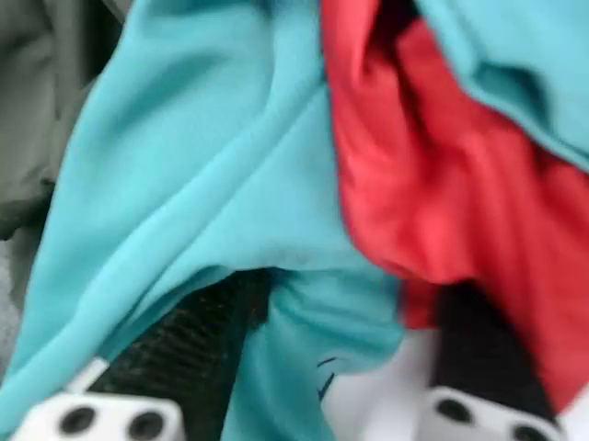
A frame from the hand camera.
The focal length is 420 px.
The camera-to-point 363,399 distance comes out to 18 cm.
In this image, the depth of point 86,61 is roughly 16 cm.
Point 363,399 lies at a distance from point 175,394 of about 12 cm.
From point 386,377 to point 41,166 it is 16 cm.
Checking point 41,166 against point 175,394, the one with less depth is point 175,394.
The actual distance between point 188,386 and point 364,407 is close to 12 cm.
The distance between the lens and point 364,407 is 18 cm.
